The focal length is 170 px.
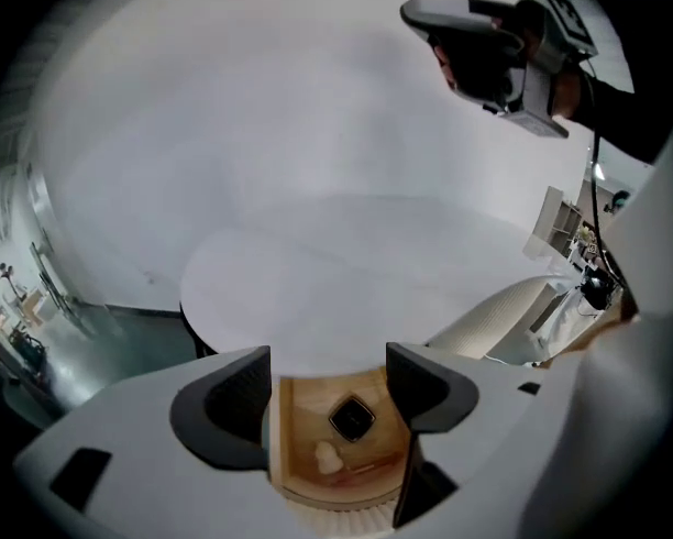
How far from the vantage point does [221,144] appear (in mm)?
444

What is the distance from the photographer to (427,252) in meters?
0.293

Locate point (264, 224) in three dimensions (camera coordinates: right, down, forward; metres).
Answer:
(-0.185, -0.115, 0.398)

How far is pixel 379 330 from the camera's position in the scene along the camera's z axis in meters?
0.169

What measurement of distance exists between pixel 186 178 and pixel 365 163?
73.4 centimetres

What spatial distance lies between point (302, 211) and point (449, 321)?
44.3 centimetres

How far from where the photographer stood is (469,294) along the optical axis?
0.672 ft

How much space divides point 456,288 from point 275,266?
281mm

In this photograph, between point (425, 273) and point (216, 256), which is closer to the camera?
point (425, 273)

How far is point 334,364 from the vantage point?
0.140 metres

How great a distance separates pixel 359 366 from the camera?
13.8 centimetres

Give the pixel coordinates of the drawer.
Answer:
(300, 424)

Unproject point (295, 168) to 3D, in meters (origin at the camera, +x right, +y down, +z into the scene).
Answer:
(-0.150, -0.372, 0.545)

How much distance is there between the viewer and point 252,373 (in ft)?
0.209

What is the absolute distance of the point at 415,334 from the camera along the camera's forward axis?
0.163 m

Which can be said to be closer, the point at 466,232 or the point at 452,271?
the point at 452,271

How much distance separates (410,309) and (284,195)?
0.607 m

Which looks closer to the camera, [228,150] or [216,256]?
[216,256]
